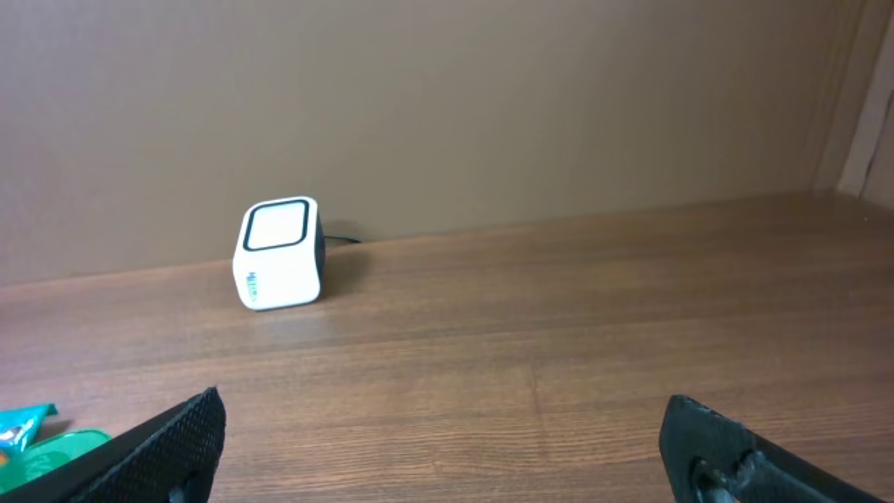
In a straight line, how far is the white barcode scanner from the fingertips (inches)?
17.3 inches
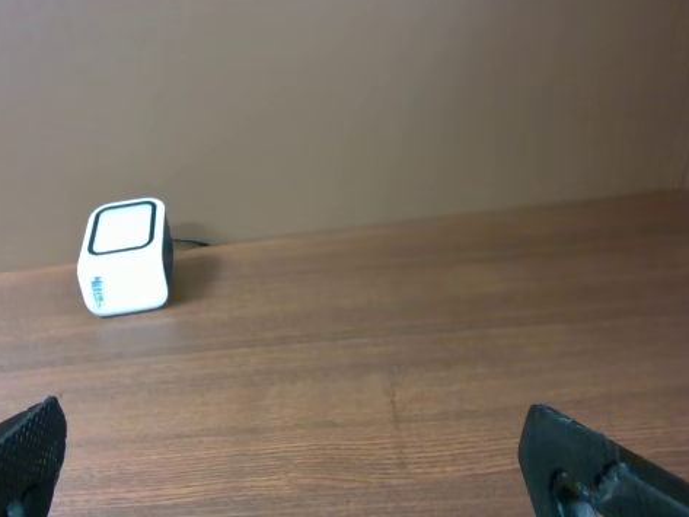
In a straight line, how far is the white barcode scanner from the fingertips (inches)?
17.1 inches
